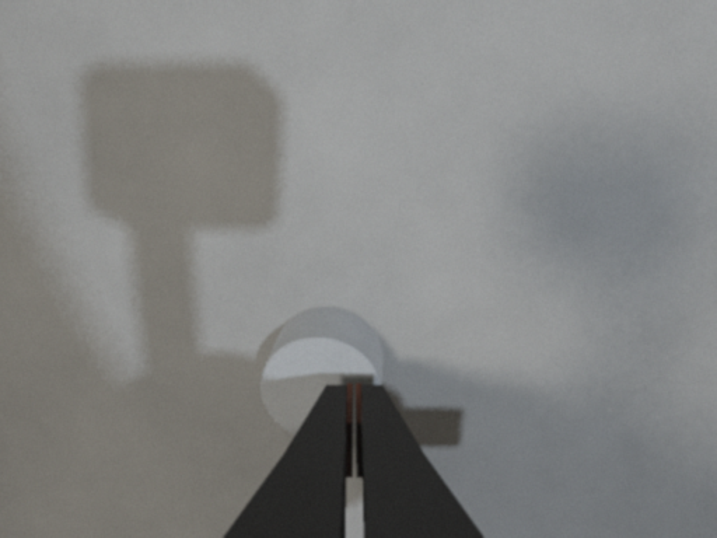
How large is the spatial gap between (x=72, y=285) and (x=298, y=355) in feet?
0.287

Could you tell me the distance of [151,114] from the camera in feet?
0.555

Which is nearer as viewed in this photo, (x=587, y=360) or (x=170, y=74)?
(x=170, y=74)

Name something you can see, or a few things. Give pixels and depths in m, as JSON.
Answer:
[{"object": "cylinder", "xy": [318, 362], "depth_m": 0.169}]

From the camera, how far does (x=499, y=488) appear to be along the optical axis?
210 millimetres

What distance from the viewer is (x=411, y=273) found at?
18.2 cm

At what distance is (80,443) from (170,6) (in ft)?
0.539

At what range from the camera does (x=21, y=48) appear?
0.165 meters

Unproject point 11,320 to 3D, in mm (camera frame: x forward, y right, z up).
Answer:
(198, -125, -18)

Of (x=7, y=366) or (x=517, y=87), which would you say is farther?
(x=7, y=366)

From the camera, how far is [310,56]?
0.160 meters

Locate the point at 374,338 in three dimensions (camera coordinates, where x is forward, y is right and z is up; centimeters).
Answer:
(18.5, 0.5, -2.3)

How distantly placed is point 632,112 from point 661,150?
0.015 metres

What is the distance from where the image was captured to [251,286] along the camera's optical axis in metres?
0.187

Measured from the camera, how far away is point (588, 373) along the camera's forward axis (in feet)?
0.625

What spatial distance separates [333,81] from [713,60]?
0.107 m

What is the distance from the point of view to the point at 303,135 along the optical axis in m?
0.168
